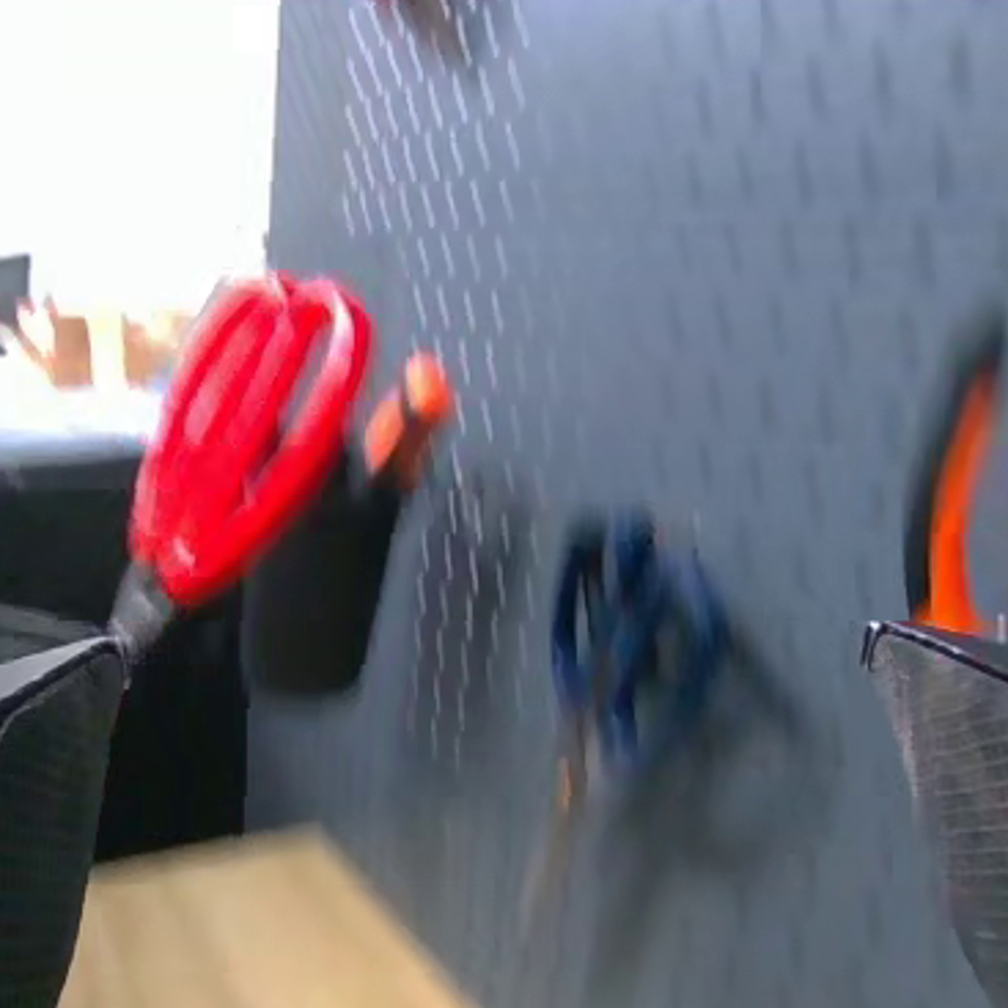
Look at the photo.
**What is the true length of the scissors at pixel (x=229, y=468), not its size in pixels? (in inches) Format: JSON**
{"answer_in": 3.5}

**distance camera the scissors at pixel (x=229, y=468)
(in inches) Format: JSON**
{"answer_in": 10.6}

